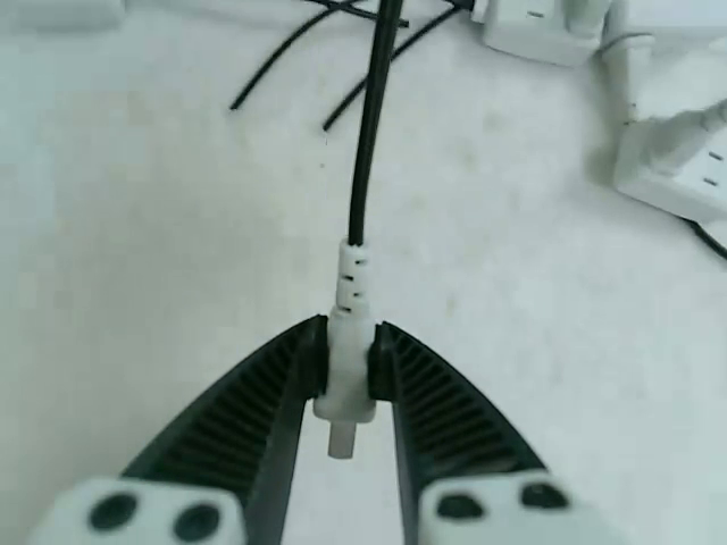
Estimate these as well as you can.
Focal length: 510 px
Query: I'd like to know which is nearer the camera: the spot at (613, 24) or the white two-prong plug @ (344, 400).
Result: The white two-prong plug @ (344, 400) is nearer the lens.
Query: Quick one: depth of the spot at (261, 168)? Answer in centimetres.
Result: Maybe 23.3 centimetres.
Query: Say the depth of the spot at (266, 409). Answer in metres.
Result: The spot at (266, 409) sits about 0.099 metres away.
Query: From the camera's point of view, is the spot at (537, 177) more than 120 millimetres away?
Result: Yes
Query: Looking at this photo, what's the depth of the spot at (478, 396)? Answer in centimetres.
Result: Somewhere near 10.2 centimetres.
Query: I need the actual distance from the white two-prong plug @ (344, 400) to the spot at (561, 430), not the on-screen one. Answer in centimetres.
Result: About 12.9 centimetres, straight-line.
